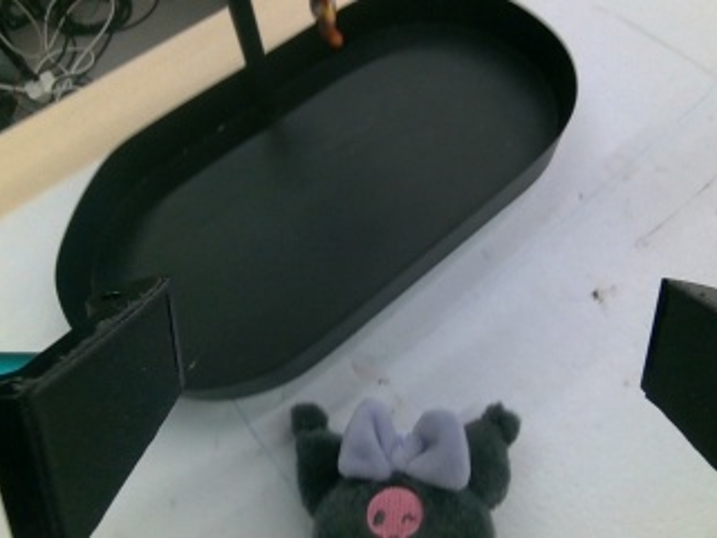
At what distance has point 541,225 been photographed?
257mm

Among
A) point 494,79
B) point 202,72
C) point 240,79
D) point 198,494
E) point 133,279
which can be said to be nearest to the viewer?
point 198,494

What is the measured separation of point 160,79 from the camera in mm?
343

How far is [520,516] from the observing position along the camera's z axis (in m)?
0.202

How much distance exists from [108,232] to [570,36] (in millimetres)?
306

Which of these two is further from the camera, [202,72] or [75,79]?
[75,79]

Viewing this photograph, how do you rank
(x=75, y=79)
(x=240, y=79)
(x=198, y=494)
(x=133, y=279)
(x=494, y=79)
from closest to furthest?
(x=198, y=494) < (x=133, y=279) < (x=240, y=79) < (x=494, y=79) < (x=75, y=79)

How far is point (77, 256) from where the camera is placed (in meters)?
0.242

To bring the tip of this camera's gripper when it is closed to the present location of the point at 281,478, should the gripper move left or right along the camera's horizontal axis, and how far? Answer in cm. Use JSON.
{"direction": "left", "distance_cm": 4.5}

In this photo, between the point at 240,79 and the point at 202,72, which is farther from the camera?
the point at 202,72

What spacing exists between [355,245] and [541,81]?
0.158 m

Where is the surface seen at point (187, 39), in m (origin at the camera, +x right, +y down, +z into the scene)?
(-0.127, -0.170, 0.359)

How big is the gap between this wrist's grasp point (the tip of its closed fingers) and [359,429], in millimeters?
84

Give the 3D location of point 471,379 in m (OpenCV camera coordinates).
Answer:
(0.053, 0.052, 0.226)

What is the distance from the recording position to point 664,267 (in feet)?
0.798

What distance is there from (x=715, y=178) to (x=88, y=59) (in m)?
1.375

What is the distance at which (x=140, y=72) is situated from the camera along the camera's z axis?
348 mm

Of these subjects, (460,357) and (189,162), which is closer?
(460,357)

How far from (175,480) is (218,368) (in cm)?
5.2

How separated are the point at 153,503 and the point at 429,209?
193 mm

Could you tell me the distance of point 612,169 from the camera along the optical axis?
0.269 m

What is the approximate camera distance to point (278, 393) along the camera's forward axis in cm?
22.9

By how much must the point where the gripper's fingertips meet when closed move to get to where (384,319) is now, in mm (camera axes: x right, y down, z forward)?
(2, 17, 128)

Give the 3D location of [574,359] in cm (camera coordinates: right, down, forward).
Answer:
(10.2, 4.3, 22.7)

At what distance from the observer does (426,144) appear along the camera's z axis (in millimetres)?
282

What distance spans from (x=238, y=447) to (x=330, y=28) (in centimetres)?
21.6

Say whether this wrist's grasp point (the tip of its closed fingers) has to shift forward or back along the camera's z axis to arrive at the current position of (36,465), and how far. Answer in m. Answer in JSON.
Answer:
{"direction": "back", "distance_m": 0.057}
